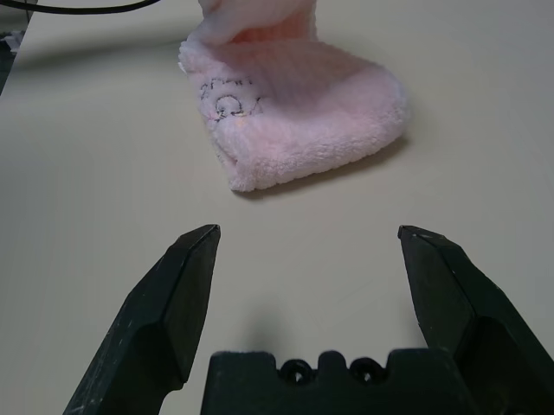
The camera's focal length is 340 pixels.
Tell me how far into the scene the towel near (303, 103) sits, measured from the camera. 236 mm
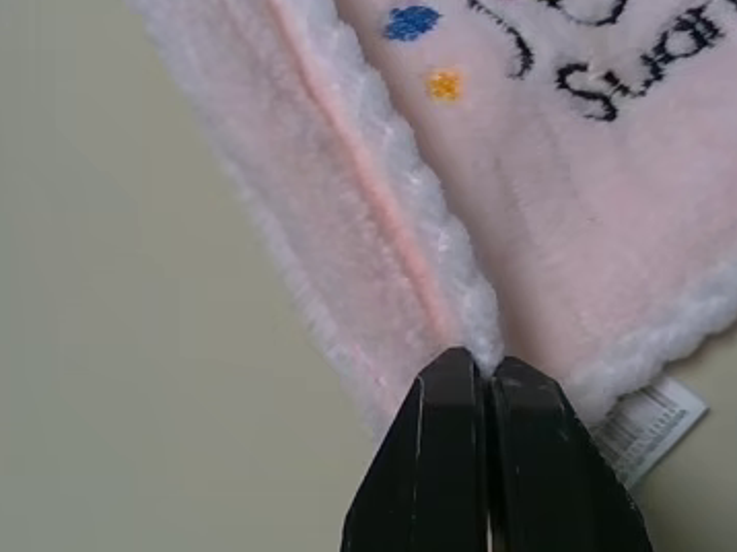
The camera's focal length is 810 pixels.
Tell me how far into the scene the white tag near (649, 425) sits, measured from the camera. 142 mm
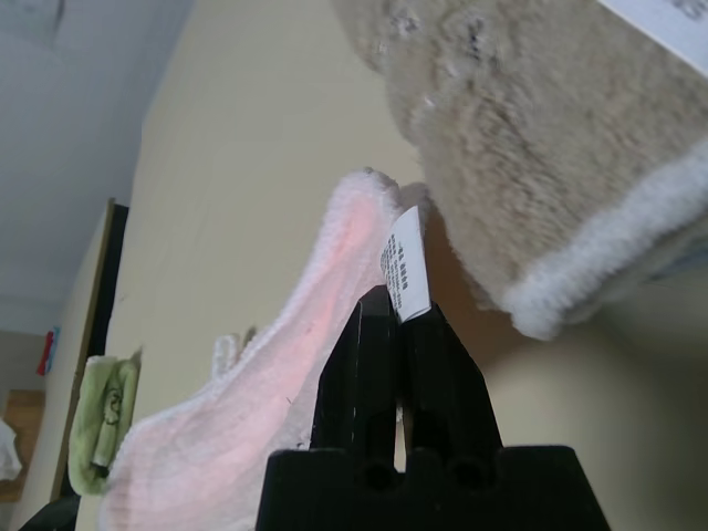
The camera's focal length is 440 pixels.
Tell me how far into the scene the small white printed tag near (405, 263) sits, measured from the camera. 118 mm
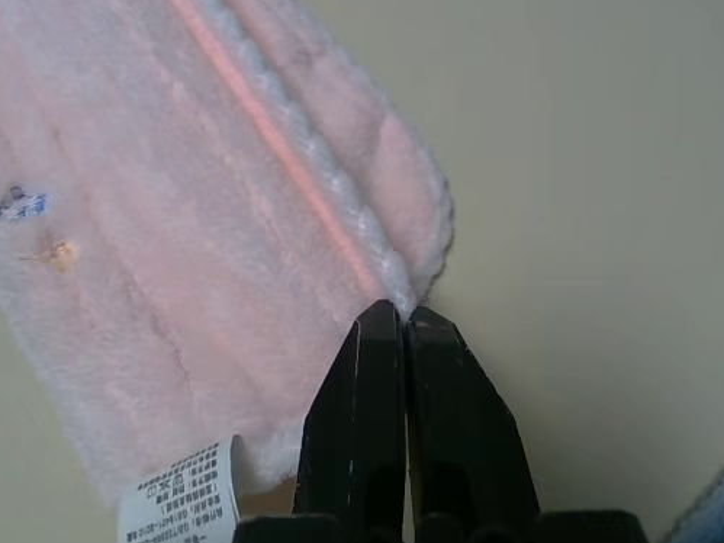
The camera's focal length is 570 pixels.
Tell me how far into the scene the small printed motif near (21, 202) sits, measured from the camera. 147 mm
